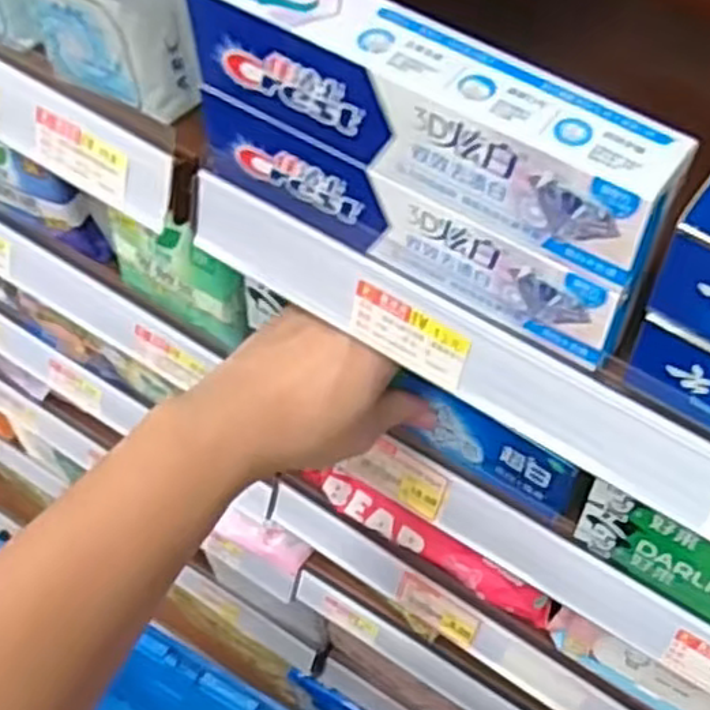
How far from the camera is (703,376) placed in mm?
340

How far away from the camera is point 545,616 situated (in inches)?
23.65

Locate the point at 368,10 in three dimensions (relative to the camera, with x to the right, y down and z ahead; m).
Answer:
(0.007, -0.134, 0.373)

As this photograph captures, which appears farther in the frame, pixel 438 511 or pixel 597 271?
pixel 438 511

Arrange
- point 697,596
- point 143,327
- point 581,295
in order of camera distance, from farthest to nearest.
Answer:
point 143,327 → point 697,596 → point 581,295

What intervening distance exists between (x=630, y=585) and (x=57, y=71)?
41.3 centimetres

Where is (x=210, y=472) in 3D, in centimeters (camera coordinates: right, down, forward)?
(-6.6, 5.6, 41.4)

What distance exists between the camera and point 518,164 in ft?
1.10

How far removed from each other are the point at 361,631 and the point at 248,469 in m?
0.49

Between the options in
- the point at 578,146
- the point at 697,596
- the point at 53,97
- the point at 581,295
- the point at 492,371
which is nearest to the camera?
the point at 578,146

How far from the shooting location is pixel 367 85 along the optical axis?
1.185 feet

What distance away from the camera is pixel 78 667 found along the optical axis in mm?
372

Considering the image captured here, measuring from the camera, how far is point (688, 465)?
1.203 feet

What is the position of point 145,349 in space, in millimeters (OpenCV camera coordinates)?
(-147, -1, 654)

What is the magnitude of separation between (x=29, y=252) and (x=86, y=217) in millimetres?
85

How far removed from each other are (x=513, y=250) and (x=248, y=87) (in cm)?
13.5

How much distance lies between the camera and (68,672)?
36.7 centimetres

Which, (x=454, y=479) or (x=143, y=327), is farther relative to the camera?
(x=143, y=327)

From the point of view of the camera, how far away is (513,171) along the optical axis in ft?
1.11

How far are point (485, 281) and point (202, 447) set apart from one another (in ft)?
0.50

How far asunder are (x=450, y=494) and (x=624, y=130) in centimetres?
26.5

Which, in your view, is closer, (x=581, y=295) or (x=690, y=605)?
(x=581, y=295)

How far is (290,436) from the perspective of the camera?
0.43 metres
